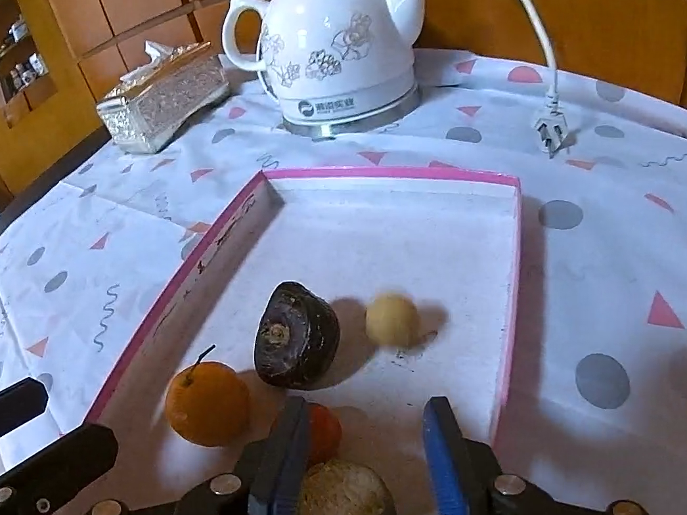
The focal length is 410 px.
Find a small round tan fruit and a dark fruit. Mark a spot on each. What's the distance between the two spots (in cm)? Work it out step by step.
Small round tan fruit: at (391, 320), depth ≈ 18.5 cm
Dark fruit: at (296, 346), depth ≈ 17.7 cm
Gap in the image plane ≈ 4.4 cm
Depth gap = 18.5 - 17.7 = 0.8 cm
Straight-line distance = sqrt(gap in the image plane^2 + depth gap^2) = sqrt(4.4^2 + 0.8^2) = 4.5 cm
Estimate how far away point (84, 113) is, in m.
1.90
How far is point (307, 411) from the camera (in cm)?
11.5
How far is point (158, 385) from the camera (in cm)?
20.9
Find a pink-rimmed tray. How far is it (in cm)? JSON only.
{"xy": [509, 301], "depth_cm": 17.9}
